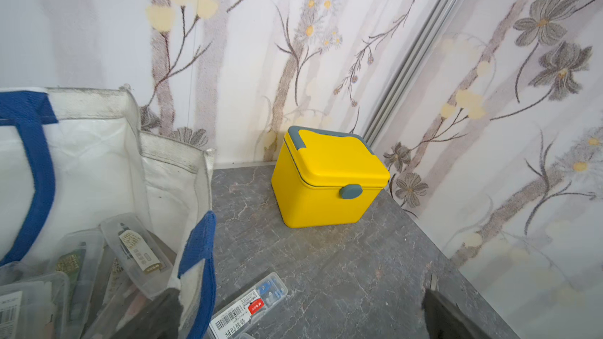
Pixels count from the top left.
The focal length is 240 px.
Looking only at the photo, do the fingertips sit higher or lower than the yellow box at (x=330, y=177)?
Lower.
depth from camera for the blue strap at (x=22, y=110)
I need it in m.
Approx. 0.208 metres.
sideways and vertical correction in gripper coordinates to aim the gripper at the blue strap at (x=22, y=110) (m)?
Left: 0.242 metres / up: 0.033 metres.
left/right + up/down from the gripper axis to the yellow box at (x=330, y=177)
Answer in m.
Right: 0.052 metres / down: 0.126 metres.
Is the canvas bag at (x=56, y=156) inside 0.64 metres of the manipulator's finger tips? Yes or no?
Yes.
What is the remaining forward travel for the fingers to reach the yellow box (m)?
Approx. 0.312 metres.
